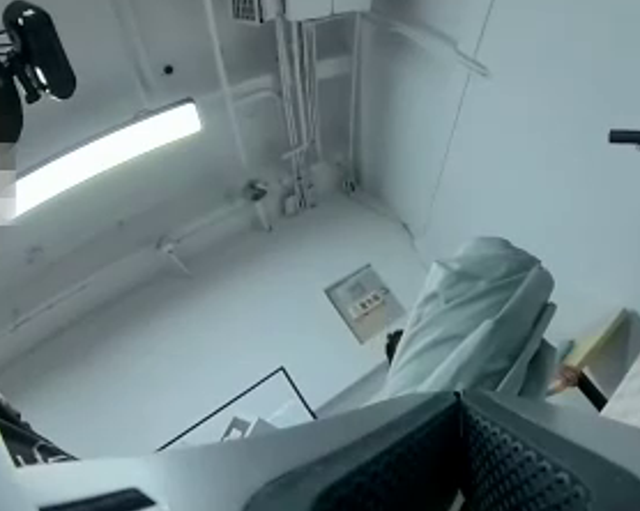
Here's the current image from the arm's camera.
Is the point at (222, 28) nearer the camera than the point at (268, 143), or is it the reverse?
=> The point at (222, 28)
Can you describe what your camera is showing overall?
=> I'm looking up at an angle into the corner of a pale room, with a long bright light and pipes overhead. A bundle of pale green fabric stands out on the right, and a small rectangular panel is on the wall behind it. Dark textured surfaces fill part of the bottom edge.
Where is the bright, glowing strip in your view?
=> It is on the ceiling.
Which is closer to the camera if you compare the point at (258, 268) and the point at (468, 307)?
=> The point at (468, 307)
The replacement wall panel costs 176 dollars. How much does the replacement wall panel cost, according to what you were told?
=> 176 dollars
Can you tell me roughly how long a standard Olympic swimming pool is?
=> An Olympic swimming pool is 50 metres long.
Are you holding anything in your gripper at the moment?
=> No, I can't see anything held in my gripper.
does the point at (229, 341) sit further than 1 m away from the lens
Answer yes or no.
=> Yes
